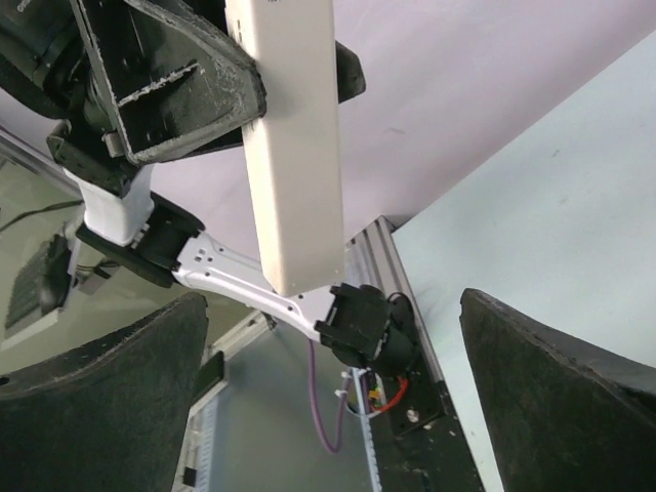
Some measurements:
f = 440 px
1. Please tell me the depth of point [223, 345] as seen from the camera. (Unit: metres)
0.978 metres
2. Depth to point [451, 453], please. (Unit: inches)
18.6 inches
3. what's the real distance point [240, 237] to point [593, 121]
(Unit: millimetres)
605 millimetres
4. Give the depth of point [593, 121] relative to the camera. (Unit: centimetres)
59.4 centimetres
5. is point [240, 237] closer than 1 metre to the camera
Yes
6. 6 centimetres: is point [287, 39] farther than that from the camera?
Yes
